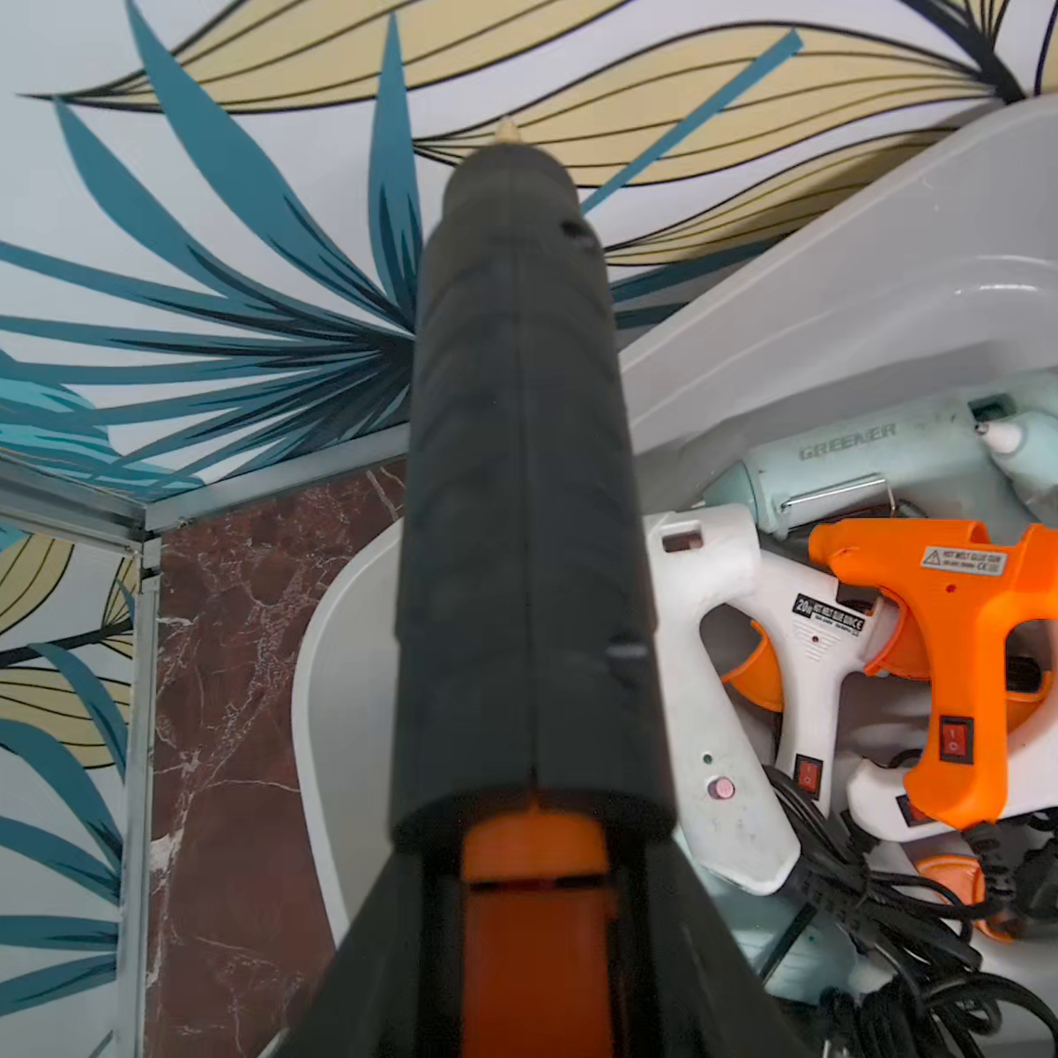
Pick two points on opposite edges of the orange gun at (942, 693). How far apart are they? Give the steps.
Actual size ≈ 10.8 cm
Endpoints: (934, 818), (954, 520)
Size in the image = √((954 − 934)² + (818 − 520)²) = 299 px
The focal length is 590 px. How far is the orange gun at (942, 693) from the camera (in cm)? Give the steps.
Distance from the camera = focal length × actual size / size in the image = 590 × 10.8 / 299 = 21.3 cm
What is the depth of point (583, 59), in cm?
22.5
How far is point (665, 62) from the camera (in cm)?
23.1
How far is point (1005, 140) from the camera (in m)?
0.253
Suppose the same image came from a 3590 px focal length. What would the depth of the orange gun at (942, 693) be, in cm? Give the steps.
Distance from the camera = focal length × actual size / size in the image = 3590 × 10.8 / 299 = 129.7 cm
